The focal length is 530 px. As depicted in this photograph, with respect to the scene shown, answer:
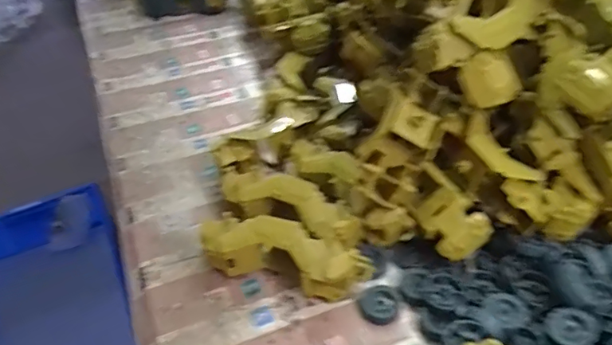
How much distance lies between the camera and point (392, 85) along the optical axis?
0.583 metres

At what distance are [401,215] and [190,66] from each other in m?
0.508

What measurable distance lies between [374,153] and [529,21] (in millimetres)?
209

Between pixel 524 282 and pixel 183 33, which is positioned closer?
pixel 524 282

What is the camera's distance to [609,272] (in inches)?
19.49

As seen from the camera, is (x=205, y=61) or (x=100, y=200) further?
(x=100, y=200)

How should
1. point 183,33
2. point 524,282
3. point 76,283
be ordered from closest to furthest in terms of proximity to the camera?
point 524,282 < point 183,33 < point 76,283

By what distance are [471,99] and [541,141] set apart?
0.090 meters

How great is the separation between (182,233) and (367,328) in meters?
0.238

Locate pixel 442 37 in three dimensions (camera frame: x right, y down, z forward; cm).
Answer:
(13.3, -13.2, 50.7)

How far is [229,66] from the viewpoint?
2.910 ft

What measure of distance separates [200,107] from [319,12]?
23.3 centimetres

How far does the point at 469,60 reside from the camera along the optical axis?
0.515 meters

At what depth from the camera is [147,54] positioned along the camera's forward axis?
0.929m

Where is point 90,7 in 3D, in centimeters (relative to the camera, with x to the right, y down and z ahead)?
(-44.3, -33.9, 108.5)

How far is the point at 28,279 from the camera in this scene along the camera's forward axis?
1455mm

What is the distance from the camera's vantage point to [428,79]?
547 millimetres

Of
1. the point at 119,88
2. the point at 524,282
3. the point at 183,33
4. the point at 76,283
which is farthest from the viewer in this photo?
the point at 76,283

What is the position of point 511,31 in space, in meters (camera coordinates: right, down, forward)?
(0.207, -0.142, 0.525)

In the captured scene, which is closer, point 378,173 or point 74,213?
point 378,173

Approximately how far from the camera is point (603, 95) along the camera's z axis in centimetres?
48.0

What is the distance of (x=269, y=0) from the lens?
83.8 cm

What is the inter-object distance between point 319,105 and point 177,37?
15.64 inches
